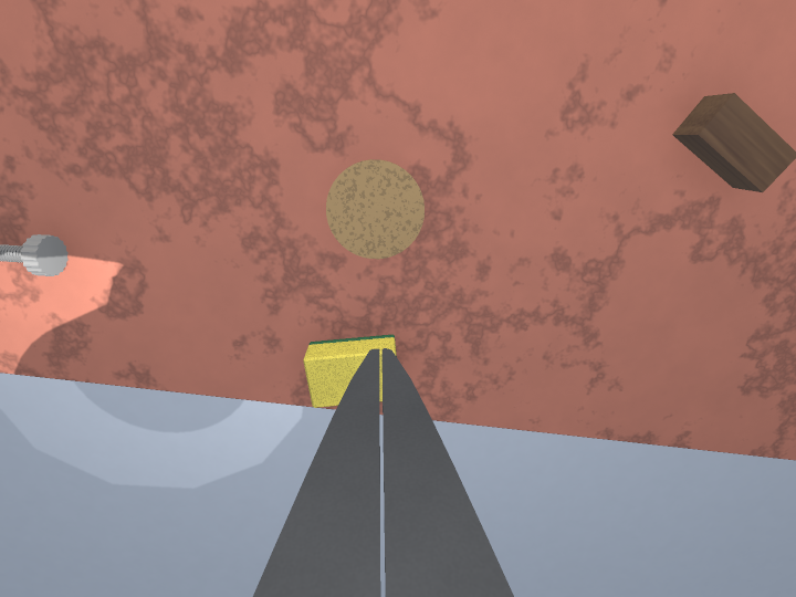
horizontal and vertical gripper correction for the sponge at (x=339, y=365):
43 mm left; 152 mm down.
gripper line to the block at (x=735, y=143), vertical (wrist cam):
58 mm up.
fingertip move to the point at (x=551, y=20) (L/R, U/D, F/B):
145 mm right; 153 mm up; 276 mm forward.
